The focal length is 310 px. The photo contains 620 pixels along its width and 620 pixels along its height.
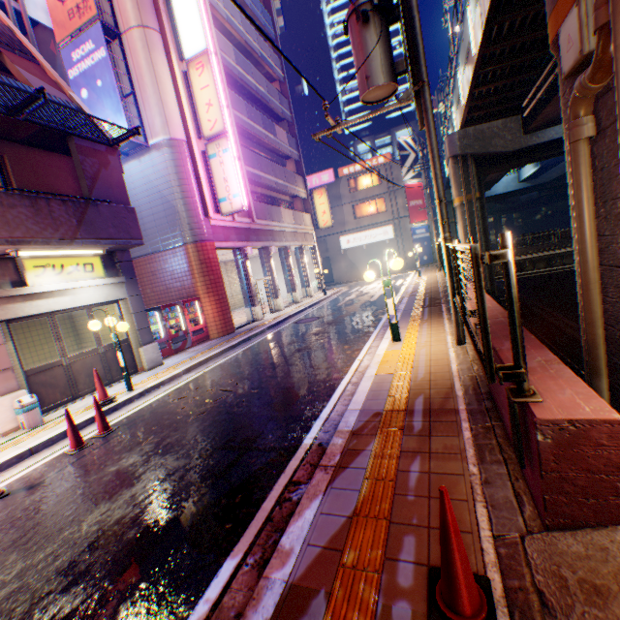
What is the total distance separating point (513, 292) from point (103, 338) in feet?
42.0

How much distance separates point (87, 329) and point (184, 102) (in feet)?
34.8

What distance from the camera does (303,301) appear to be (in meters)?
23.2

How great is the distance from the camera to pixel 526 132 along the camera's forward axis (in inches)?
754

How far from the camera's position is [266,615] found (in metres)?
2.22

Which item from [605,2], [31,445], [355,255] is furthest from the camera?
[355,255]

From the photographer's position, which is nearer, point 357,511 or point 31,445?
point 357,511

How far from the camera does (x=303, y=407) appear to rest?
593 cm

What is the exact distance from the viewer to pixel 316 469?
3719 millimetres

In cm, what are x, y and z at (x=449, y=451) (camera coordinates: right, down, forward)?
(159, 162, 354)

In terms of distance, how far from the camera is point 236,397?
23.5ft

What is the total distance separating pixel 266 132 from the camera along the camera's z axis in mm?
21438

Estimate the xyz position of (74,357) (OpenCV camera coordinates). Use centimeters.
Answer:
(-674, 137, 885)

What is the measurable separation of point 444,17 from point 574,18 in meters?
27.7

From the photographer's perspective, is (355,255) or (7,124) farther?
(355,255)

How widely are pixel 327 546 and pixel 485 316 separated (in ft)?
7.75

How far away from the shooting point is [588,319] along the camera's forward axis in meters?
3.93

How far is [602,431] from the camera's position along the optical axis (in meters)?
2.06

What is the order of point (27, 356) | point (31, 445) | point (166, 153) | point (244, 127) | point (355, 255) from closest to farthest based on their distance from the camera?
point (31, 445), point (27, 356), point (166, 153), point (244, 127), point (355, 255)

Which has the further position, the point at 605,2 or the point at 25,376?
the point at 25,376

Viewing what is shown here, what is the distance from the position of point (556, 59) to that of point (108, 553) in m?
8.54

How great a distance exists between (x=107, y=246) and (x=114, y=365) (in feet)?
12.2

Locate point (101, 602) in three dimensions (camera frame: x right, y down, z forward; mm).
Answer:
(-1894, 2650, 2812)
